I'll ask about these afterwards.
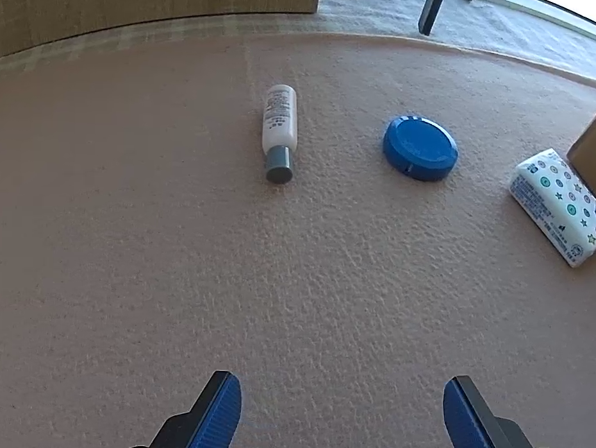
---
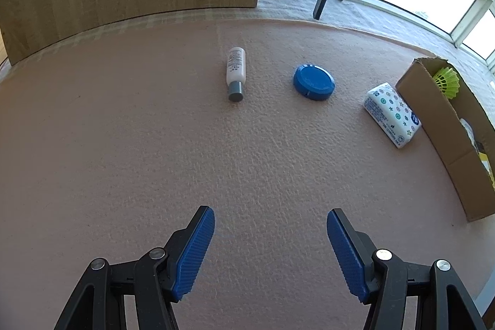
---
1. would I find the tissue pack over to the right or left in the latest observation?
right
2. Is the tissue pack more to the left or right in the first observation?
right
